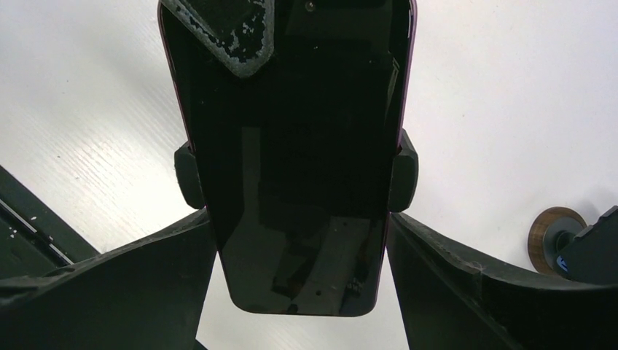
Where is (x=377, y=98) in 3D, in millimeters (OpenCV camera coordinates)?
(22, -23, 96)

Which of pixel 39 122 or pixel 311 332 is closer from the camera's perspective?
pixel 39 122

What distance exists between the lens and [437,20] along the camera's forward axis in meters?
0.365

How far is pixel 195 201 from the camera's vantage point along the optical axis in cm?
12.2

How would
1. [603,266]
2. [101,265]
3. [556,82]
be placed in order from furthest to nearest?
[556,82] → [603,266] → [101,265]

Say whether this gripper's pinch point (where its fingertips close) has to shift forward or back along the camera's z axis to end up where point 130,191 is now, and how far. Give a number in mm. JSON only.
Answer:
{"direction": "forward", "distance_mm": 145}

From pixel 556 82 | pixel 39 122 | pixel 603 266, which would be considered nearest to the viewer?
pixel 39 122

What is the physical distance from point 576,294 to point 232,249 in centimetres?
11.2

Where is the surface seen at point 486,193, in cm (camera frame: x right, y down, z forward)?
(21.9, 2.4, 38.0)

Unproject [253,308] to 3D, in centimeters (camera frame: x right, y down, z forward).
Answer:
(-2.6, 6.6, 15.2)

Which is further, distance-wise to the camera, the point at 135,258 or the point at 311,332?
the point at 311,332

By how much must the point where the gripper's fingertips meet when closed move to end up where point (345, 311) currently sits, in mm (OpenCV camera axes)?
(21, 48, 1)

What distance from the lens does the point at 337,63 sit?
0.090 metres

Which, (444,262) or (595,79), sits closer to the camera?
(444,262)

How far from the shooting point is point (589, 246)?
326 millimetres

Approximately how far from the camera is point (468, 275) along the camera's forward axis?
7.0 centimetres

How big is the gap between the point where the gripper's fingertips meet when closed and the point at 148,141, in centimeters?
21.5

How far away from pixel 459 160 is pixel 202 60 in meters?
0.353

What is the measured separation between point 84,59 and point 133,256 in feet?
0.942

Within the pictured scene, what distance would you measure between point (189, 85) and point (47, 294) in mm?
64

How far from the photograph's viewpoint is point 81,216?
0.937 feet

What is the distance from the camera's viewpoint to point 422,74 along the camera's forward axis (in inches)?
14.20

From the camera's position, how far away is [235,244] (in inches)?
5.08

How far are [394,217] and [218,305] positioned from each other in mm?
251

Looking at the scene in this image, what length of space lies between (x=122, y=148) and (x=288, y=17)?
0.269 m

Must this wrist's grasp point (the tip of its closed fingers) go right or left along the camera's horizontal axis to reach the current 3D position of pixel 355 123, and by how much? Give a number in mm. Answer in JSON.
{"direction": "right", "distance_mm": 18}

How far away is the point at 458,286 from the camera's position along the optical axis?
7.5 centimetres
